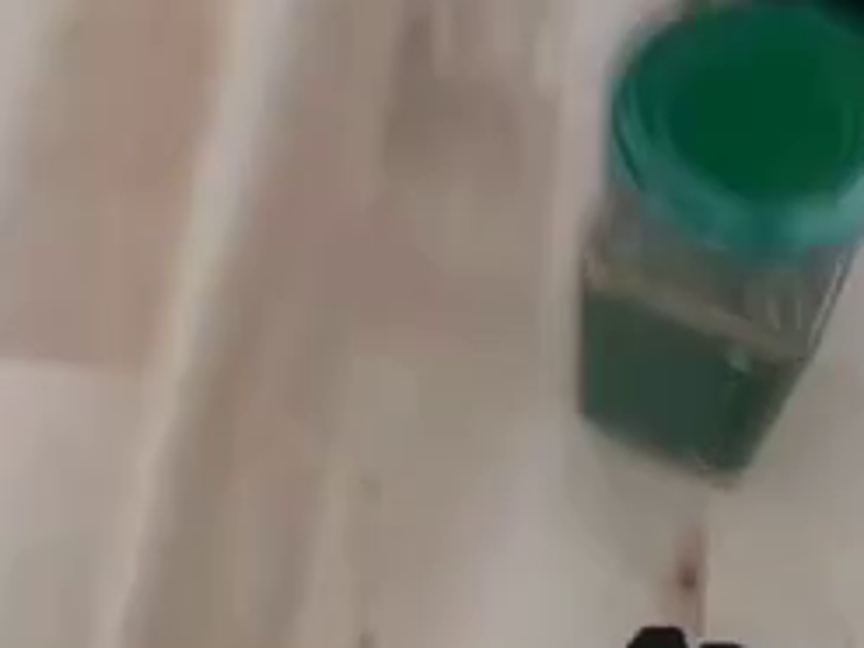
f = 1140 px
Because of the green-lidded oregano jar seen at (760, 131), which side of the frame is the safe lane, left or right?
left
Assuming x increases rightward, does the green-lidded oregano jar have a smaller x-coordinate than the image's centre pixel?
no
